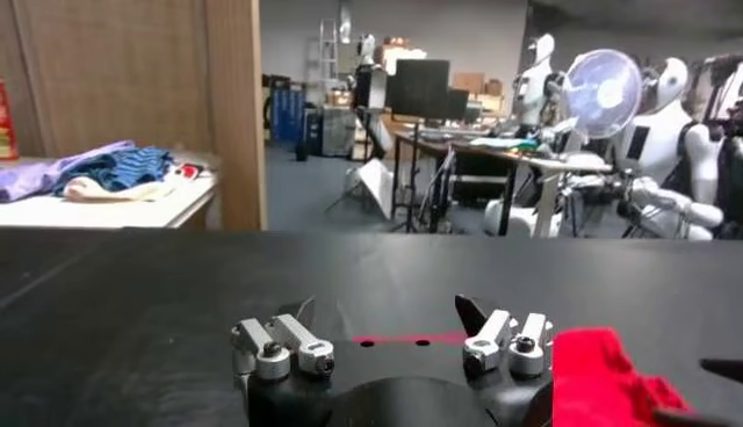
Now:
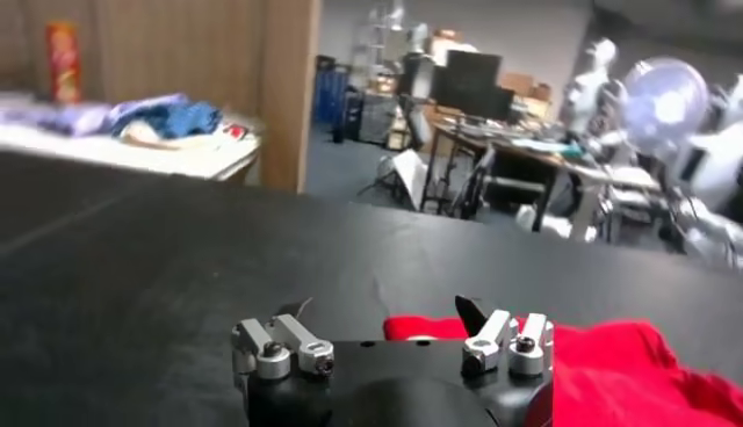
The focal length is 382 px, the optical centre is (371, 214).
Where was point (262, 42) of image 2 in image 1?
[208, 75]
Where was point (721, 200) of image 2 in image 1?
[668, 173]
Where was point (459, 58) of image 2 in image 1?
[408, 66]
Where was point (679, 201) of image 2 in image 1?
[631, 179]
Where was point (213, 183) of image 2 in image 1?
[167, 231]
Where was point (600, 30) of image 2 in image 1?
[541, 24]
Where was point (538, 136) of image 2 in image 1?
[494, 132]
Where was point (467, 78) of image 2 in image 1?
[418, 85]
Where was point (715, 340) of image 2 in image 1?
[671, 324]
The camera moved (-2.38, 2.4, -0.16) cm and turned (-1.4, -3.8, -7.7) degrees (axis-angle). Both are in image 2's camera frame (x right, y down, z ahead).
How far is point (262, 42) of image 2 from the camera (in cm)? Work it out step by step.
Same point in image 1: (208, 75)
Lens distortion: small
Corrected for the turn = (208, 75) rotated by (1.4, 3.8, 7.7) degrees = (256, 49)
Parallax in y = 49 - 42 = 7 px, too small to triangulate
Depth by eye ≈ 132.7 cm
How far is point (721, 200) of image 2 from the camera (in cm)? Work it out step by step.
Same point in image 1: (668, 173)
Lens distortion: small
Corrected for the turn = (668, 173) rotated by (1.4, 3.8, 7.7) degrees = (715, 205)
Parallax in x = 715 - 721 = -6 px, too small to triangulate
Depth by eye ≈ 163.5 cm
